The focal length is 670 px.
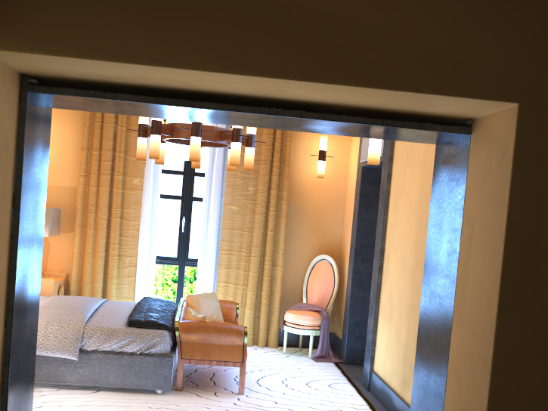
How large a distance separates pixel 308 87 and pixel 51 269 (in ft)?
17.6

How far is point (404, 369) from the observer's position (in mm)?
5277

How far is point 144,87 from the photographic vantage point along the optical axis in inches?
145

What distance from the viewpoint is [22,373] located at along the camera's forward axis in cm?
383

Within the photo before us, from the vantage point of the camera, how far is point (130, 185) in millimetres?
7663

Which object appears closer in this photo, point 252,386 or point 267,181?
point 252,386

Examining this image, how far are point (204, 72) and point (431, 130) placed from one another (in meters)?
1.39

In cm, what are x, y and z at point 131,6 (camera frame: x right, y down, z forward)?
(-65, -90, 310)

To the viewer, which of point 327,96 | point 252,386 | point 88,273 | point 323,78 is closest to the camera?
point 323,78

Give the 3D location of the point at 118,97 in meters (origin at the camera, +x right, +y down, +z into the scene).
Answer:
(-0.84, -0.58, 3.63)

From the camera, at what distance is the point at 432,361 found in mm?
4063

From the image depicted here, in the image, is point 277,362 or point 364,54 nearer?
point 364,54

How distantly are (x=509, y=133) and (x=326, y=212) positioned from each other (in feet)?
15.6

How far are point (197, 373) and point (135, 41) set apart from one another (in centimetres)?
391

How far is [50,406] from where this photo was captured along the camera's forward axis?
4875 millimetres

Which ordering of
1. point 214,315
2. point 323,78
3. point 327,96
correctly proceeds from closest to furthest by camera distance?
point 323,78 < point 327,96 < point 214,315

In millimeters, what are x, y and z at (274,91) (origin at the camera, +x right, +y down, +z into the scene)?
(3, -583, 3497)

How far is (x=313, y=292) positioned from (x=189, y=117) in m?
4.15

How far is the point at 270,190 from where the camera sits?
780 cm

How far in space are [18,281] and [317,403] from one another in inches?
115

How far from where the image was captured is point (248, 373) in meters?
6.41

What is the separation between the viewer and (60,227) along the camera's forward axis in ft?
25.4

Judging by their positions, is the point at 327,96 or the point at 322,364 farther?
the point at 322,364
